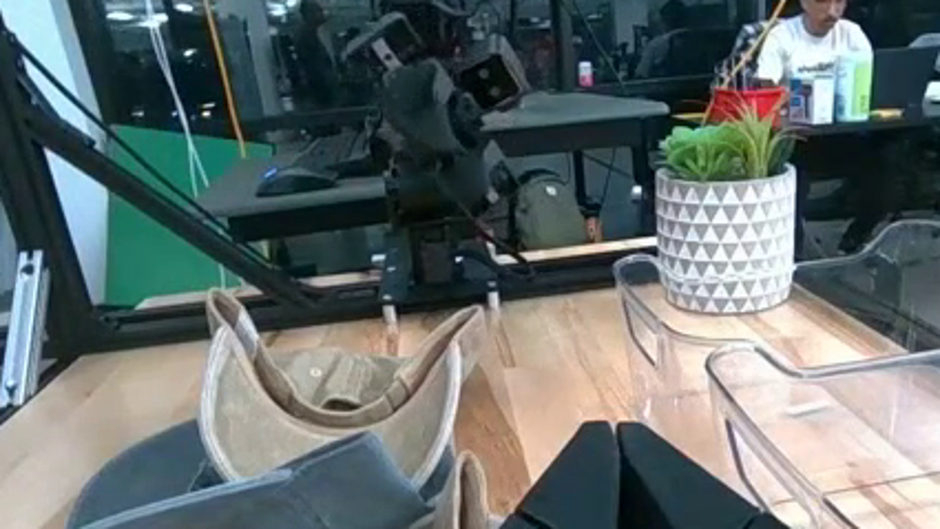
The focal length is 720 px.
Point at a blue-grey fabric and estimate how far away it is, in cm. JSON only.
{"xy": [337, 501], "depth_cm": 35.0}
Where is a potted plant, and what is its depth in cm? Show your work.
Location: (726, 180)
Edges: (726, 122), (726, 313)
Apparent span = 313 - 122 = 191 px
Real span: about 17.7 cm
Depth = focal length * real span / apparent span = 720 * 17.7 / 191 = 66.7 cm
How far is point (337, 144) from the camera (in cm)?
132.8
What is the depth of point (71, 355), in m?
0.691
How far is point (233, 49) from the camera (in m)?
3.470
